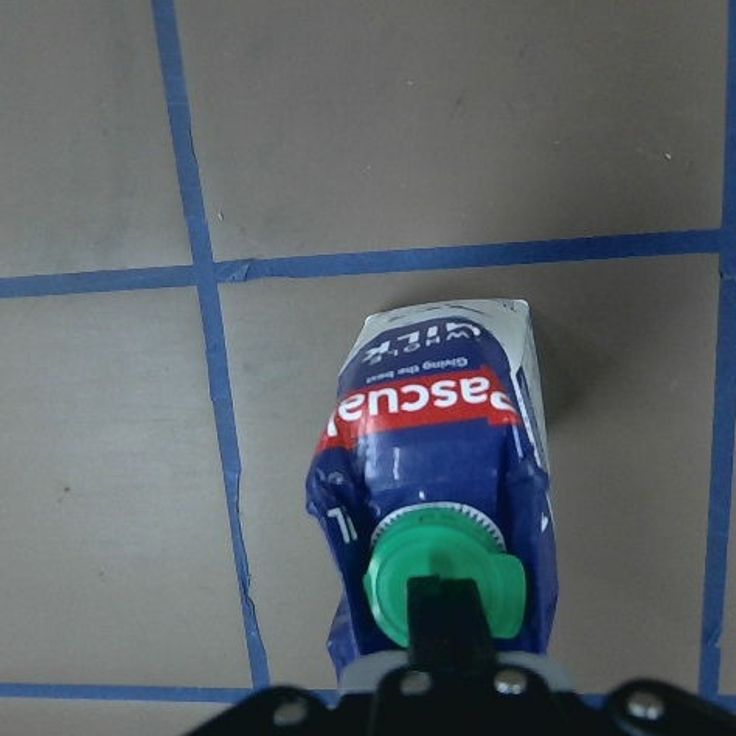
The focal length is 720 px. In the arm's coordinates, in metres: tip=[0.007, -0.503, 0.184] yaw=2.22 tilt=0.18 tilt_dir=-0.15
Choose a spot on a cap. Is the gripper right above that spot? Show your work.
Cap: at (441, 573)
Where the gripper would land: (466, 399)
Error right in the picture: about 0.000 m
Error up in the picture: about 0.015 m, after correcting for the viewing angle (in raw pixels, the point is below the landing spot)
Picture right, in the arm's axes = (cos(yaw), sin(yaw)) = (cos(2.22), sin(2.22)) = (-0.605, 0.797)
Picture up, in the arm's axes = (-sin(yaw), cos(yaw)) = (-0.797, -0.605)
Move = error right * picture right + error up * picture up = 0.000 * (-0.605, 0.797) + 0.015 * (-0.797, -0.605) = (-0.012, -0.009) m
Goal = tip + move = (0.007, -0.503) + (-0.012, -0.009) = (-0.005, -0.512) m
Length of the move = sqrt((-0.012)^2 + (-0.009)^2) = 0.015 m
Lined up (within 0.02 m)? 0.015 < 0.02, so yes
